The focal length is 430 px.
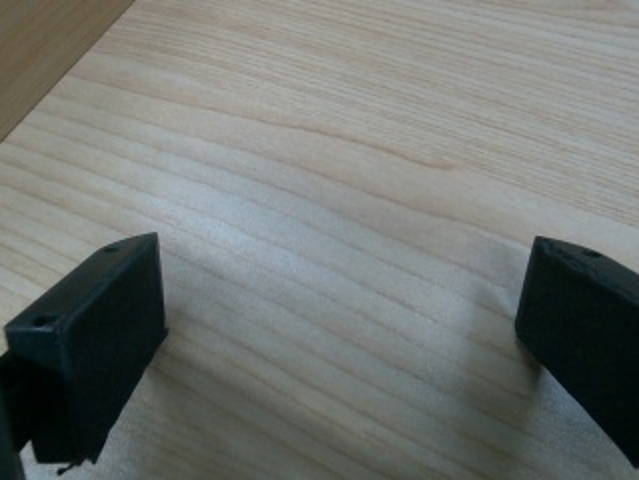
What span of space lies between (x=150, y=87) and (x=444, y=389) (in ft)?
0.391

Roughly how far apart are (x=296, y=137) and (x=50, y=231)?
71mm

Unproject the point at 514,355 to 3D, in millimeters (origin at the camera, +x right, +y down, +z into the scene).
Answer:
(44, 26, 100)

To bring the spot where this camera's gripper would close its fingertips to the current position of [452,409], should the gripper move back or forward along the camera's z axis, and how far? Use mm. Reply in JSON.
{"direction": "back", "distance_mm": 19}

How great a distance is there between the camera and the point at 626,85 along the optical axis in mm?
141

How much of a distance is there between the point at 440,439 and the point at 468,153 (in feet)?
0.251

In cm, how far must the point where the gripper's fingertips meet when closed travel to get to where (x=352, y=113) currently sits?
5.1

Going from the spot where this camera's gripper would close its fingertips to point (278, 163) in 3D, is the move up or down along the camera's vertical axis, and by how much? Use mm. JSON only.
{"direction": "up", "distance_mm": 30}

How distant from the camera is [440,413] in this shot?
0.093 meters

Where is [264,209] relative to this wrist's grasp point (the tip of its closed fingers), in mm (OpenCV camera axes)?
(-17, -17, 2)

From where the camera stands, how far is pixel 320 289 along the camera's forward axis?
105 millimetres

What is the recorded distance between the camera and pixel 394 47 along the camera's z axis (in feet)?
0.475

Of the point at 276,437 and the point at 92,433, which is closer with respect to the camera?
the point at 92,433

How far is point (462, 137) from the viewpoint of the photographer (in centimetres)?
12.8

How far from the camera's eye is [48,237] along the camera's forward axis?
107mm

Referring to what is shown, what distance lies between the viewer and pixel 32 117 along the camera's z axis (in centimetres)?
12.5

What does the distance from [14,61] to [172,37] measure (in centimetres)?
4.8

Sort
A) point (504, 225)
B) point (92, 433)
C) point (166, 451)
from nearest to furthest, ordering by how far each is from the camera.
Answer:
1. point (92, 433)
2. point (166, 451)
3. point (504, 225)

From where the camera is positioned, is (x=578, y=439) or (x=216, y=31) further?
(x=216, y=31)

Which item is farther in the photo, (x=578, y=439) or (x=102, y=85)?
(x=102, y=85)

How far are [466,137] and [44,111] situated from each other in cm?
12.6

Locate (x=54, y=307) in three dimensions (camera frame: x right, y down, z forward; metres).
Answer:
(-0.037, 0.009, 0.058)

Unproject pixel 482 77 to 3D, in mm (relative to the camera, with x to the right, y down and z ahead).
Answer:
(51, -52, 140)

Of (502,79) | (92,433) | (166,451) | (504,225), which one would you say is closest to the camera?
(92,433)

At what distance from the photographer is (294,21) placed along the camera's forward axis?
149 mm

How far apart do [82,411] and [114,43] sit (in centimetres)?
12.7

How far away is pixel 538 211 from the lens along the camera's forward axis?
0.118 meters
